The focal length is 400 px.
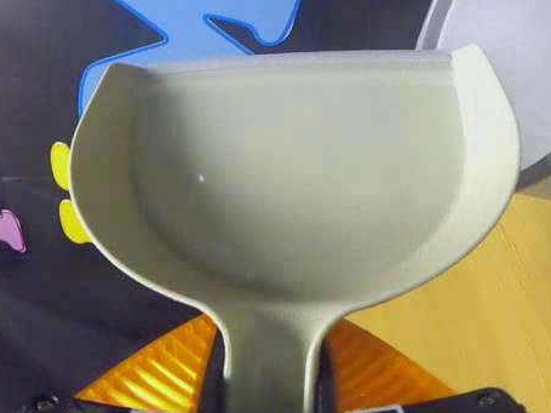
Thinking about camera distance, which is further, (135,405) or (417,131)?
(417,131)

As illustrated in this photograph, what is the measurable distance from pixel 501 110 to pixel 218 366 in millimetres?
148

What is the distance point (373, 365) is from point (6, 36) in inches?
30.17

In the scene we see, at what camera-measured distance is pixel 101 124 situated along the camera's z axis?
0.174 metres

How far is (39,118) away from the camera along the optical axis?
63.8 cm

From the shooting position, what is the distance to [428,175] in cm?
16.0

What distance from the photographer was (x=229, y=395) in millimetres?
110

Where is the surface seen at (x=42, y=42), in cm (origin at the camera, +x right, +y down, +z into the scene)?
(-40.9, -30.5, 52.8)

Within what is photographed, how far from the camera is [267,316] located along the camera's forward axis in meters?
0.130

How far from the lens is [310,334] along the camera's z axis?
12.3 cm

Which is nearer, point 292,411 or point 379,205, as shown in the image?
point 292,411

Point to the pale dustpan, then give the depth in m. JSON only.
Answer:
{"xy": [293, 179], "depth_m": 0.169}

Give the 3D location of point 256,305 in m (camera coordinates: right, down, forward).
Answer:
(-0.007, 0.041, 0.135)

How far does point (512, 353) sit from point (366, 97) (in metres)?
0.450

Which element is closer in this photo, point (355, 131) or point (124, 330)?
point (355, 131)

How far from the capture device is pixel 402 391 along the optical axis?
94 millimetres

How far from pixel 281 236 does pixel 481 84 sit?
4.58 inches

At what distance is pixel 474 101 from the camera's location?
5.96 inches
